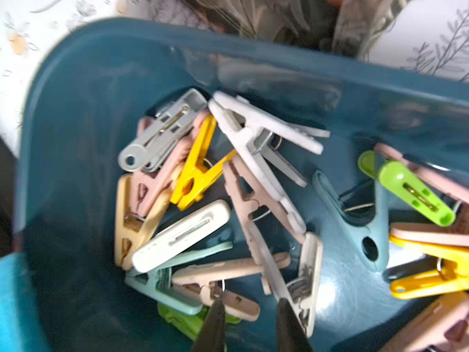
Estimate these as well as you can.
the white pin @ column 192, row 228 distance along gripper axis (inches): 2
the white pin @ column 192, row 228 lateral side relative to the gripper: left
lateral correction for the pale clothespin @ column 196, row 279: left
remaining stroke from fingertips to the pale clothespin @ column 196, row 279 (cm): 4
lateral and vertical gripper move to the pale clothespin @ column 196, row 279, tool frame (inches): left 1 and down 1
